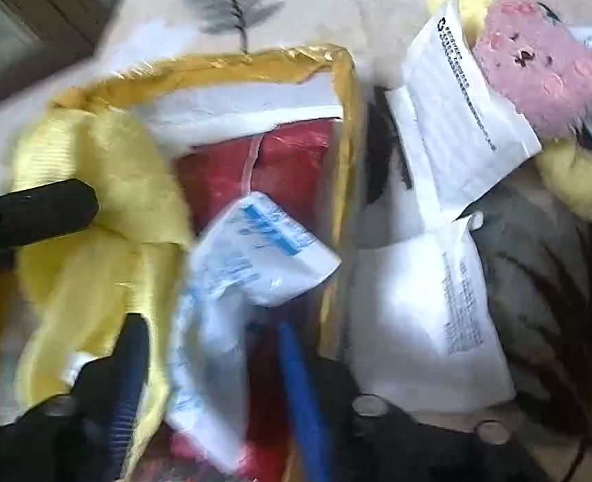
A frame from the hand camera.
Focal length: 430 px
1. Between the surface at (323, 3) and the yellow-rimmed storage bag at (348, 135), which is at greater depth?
The surface at (323, 3).
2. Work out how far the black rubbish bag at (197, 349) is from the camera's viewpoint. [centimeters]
Not in this picture.
